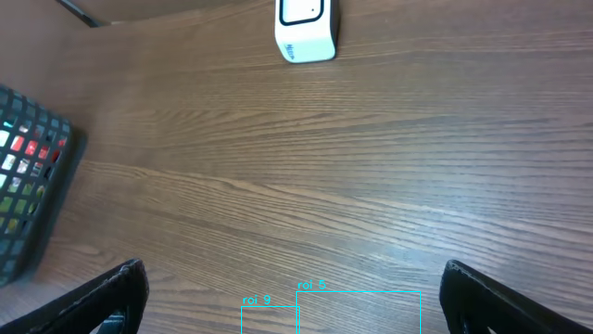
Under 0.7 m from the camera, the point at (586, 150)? yes
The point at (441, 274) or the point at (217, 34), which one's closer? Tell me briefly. The point at (441, 274) is in front.
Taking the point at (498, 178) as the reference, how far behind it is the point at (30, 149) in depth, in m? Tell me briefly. Approximately 0.226 m.
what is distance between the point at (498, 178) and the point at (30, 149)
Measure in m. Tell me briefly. They're about 0.767 m apart.
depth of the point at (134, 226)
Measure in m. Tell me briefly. About 0.529 m.
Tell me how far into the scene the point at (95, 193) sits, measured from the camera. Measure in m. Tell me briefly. It's about 0.600 m away.
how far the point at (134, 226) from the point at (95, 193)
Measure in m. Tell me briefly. It comes to 0.146 m.
